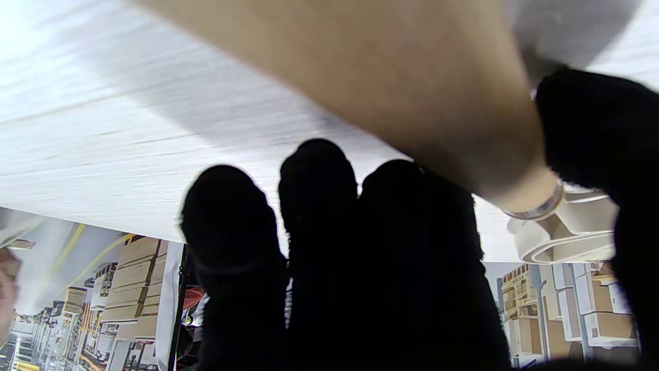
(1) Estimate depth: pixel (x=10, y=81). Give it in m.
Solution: From the viewpoint of this photo, pixel (x=10, y=81) is 0.094m away.
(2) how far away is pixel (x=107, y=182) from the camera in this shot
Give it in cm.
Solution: From where the picture was taken, pixel (x=107, y=182) is about 19.5cm away.
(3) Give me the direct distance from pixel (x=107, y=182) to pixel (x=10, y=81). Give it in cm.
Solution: In the real scene, pixel (x=107, y=182) and pixel (x=10, y=81) are separated by 11.6cm, point to point.
